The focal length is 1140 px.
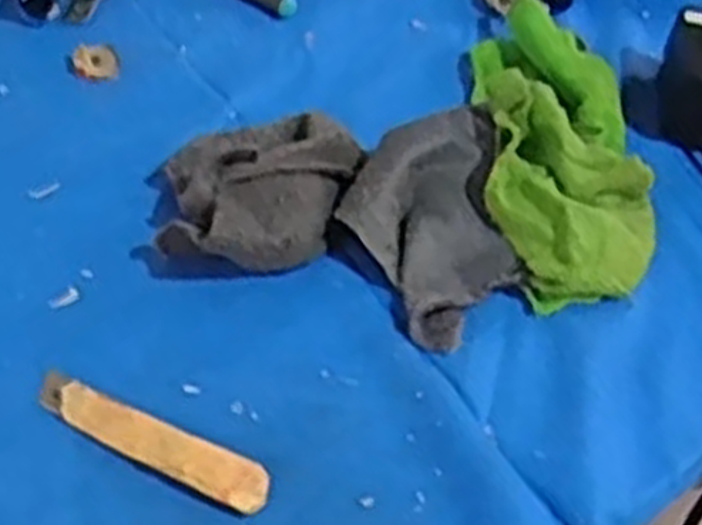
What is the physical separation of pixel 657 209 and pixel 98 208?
292 millimetres

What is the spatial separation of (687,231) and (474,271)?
4.96 inches

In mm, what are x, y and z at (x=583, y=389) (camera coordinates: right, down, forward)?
(105, 57, 521)

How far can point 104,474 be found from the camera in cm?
46.4

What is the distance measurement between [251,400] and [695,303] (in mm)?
227

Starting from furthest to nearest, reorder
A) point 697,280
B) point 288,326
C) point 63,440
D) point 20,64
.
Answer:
point 20,64, point 697,280, point 288,326, point 63,440

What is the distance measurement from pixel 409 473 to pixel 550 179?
0.181 m

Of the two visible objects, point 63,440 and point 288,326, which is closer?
point 63,440

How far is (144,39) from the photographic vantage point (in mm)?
667

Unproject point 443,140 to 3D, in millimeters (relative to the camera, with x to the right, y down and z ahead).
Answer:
(48, -64, 590)

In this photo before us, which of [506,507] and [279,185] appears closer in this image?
[506,507]

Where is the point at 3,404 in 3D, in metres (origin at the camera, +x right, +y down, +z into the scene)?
(-0.147, 0.060, 0.482)

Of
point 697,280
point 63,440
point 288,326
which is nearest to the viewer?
point 63,440

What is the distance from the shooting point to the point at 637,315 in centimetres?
55.7

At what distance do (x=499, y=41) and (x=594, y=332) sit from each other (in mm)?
223

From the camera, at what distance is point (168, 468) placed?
465mm

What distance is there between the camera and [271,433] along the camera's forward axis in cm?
48.8

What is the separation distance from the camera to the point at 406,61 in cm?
67.7

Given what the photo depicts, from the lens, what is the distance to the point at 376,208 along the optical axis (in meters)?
0.557

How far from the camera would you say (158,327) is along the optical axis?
0.521 m

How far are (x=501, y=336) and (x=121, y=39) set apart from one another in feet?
0.965

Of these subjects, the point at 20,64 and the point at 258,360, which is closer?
the point at 258,360

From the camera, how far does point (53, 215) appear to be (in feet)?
1.854
